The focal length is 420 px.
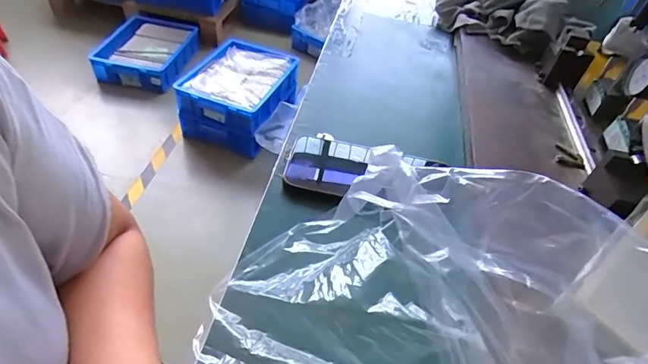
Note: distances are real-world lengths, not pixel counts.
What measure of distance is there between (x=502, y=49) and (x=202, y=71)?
4.044 ft

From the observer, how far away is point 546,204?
0.248 metres

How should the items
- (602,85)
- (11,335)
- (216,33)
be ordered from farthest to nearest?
(216,33) → (602,85) → (11,335)

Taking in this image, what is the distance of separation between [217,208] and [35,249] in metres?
1.276

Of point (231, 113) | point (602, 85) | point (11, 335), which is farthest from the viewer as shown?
point (231, 113)

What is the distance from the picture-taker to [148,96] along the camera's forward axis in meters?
1.798

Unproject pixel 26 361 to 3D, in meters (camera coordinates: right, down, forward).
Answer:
(-0.150, 0.091, 0.214)

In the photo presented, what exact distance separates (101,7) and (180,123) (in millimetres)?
1189

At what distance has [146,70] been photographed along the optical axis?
1.747 meters

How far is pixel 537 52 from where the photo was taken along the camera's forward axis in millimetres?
587

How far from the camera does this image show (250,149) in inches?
58.55

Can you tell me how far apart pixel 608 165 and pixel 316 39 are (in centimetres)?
180.5

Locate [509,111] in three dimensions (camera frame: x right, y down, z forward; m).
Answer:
(0.226, -0.086, 0.515)

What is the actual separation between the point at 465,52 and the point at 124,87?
156.7 cm

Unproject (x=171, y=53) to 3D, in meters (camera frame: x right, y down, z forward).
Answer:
(-0.656, -0.552, 1.814)

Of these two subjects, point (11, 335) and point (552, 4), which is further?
point (552, 4)

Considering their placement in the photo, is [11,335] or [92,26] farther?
[92,26]

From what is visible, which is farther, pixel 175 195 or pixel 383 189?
pixel 175 195

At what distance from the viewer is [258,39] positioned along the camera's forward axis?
2315mm

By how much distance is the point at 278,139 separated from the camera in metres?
1.431

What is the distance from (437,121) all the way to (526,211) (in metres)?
0.289

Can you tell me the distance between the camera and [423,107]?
534 mm

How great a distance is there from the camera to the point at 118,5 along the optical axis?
7.189 ft
